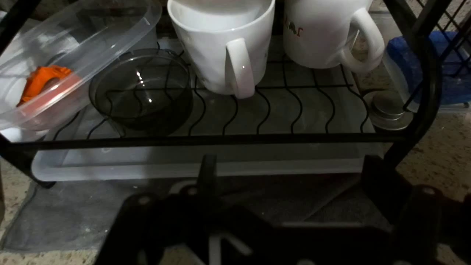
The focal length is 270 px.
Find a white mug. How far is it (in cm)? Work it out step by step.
Pixel: (319, 20)
Edge pixels: (283, 36), (381, 36)
Size in the image = 381 - 283 = 98 px
True size ~ 11.2 cm
Depth = focal length * true size / size in the image = 270 * 11.2 / 98 = 30.9 cm
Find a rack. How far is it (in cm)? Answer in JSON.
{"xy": [17, 152], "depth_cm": 27.3}
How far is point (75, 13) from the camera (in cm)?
38.4
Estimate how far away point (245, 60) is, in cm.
23.8
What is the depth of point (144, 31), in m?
0.305
